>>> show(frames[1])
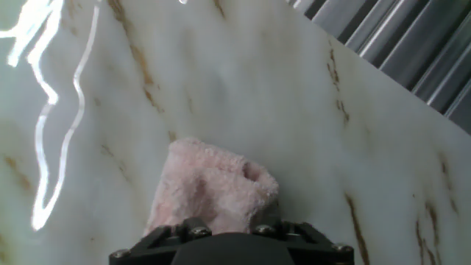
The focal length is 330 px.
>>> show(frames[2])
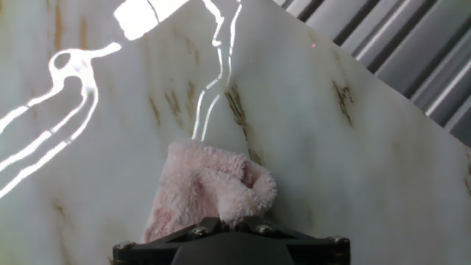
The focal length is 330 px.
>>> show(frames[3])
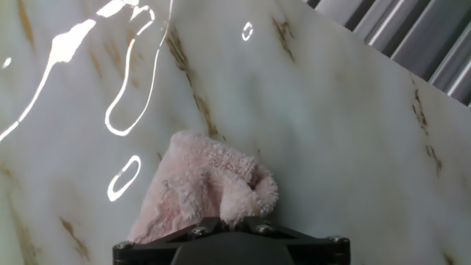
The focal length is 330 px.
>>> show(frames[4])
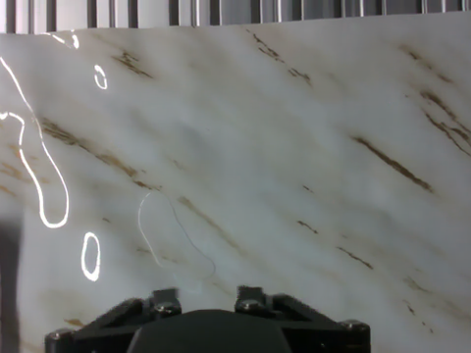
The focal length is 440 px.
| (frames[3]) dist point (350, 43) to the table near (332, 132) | 80 millimetres |
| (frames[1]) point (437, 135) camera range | 316 millimetres |
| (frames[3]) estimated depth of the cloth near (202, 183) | 196 millimetres |
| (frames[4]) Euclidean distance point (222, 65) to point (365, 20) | 144 millimetres |
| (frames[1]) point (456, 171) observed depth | 315 millimetres |
